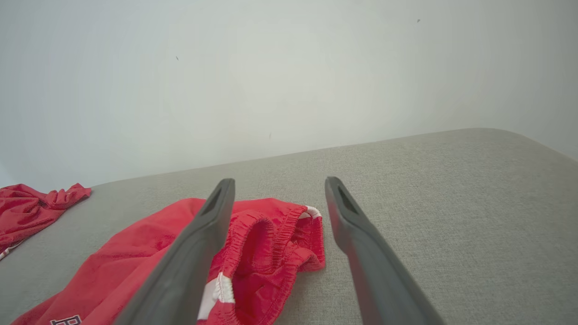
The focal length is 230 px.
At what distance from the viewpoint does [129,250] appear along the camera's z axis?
22.0cm

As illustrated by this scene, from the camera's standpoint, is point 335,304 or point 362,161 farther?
point 362,161

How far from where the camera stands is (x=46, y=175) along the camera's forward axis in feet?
2.306

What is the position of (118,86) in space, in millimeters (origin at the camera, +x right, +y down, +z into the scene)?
(-445, -198, 595)

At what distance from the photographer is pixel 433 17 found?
499 mm

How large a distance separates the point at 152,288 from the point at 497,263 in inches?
10.46

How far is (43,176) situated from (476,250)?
43.37 inches

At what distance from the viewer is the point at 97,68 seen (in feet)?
1.910

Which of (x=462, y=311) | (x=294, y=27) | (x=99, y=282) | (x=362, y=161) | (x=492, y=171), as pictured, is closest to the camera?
(x=462, y=311)

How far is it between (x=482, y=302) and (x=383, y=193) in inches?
6.74

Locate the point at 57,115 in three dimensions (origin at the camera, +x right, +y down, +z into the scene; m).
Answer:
(-0.655, -0.135, 0.628)

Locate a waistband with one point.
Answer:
(281, 235)

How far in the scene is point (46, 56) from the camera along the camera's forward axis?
576mm

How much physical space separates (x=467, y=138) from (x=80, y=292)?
24.20 inches

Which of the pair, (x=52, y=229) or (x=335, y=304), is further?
(x=52, y=229)

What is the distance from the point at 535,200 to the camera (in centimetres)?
24.7

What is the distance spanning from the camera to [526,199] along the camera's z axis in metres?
0.252

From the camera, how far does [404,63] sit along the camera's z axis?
0.543 metres
